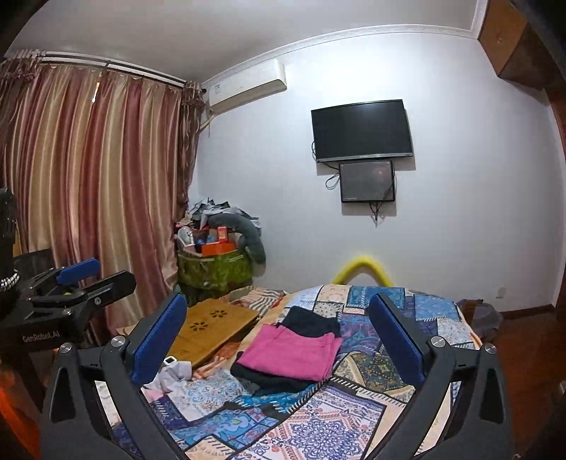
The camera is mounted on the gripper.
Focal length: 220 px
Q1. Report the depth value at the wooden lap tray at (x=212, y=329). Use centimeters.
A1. Approx. 83.2 centimeters.

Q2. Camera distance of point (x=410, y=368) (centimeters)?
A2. Approx. 6.7 centimeters.

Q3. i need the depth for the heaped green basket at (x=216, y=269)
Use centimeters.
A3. Approx. 166.9 centimeters.

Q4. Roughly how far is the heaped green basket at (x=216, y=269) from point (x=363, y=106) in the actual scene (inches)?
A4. Approx. 66.7 inches.

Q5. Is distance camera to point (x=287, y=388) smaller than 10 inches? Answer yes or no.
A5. No.

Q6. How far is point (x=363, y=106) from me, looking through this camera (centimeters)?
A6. Approx. 132.3 centimeters.

